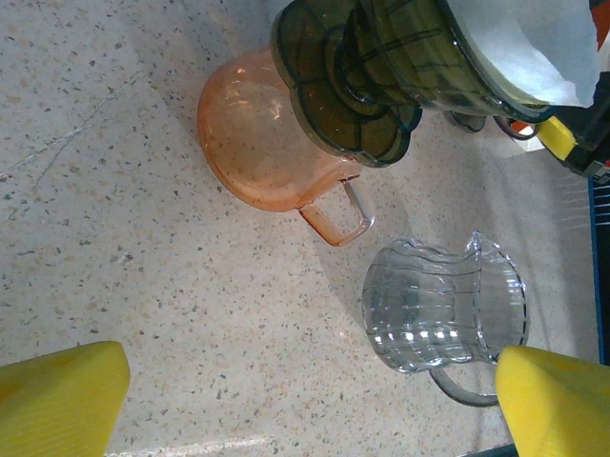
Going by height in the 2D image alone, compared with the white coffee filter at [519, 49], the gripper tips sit lower.
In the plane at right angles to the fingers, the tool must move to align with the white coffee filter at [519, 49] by 6 cm to the right and 7 cm up.
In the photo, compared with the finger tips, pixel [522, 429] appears lower.
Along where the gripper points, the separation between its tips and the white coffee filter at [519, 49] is 4 cm.
